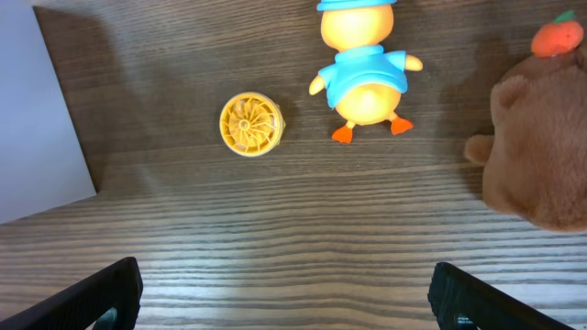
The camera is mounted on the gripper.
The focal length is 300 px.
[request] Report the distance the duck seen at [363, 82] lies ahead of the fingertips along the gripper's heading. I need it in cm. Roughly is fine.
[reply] 13
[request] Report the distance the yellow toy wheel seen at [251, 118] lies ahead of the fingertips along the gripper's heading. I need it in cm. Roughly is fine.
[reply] 16
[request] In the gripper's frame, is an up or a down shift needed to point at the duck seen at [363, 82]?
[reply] up
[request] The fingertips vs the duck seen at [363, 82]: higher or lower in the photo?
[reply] lower
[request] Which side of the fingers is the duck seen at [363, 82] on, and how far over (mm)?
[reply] right by 47
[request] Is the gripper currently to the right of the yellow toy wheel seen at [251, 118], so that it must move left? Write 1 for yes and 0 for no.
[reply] 1
